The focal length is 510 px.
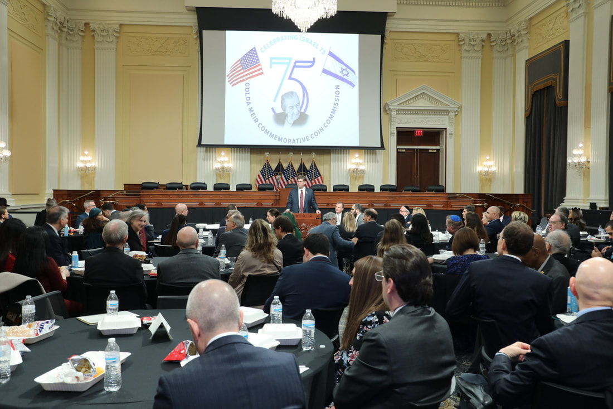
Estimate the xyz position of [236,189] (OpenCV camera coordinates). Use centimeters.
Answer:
(-195, -42, 1438)

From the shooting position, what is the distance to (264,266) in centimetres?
457

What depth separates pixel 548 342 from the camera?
205 centimetres

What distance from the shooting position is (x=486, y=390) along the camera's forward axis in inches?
104

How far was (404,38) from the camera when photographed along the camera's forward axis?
1641 centimetres

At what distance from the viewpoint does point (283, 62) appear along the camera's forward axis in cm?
1562

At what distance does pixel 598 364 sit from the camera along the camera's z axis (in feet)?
6.50

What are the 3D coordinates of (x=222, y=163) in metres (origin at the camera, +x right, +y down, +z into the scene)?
(-2.57, -1.25, 15.78)

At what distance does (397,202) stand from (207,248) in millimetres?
7932

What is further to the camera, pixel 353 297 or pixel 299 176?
pixel 299 176

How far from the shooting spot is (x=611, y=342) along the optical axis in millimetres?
2006

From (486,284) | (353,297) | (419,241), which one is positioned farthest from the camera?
(419,241)

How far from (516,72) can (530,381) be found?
50.8ft

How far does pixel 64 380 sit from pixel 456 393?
9.36 ft

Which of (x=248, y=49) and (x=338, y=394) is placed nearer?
(x=338, y=394)

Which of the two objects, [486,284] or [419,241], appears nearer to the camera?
[486,284]

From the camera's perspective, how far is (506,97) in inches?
638

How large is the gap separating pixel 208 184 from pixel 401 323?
14.2 metres

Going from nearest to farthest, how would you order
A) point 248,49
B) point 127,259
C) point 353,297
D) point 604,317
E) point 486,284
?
point 604,317 → point 353,297 → point 486,284 → point 127,259 → point 248,49

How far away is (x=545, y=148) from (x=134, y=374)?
14037 millimetres

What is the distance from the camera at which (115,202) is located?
1301cm

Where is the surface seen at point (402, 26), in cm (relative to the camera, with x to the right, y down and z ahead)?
(303, -561, 1625)

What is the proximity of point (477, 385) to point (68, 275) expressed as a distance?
3636 mm
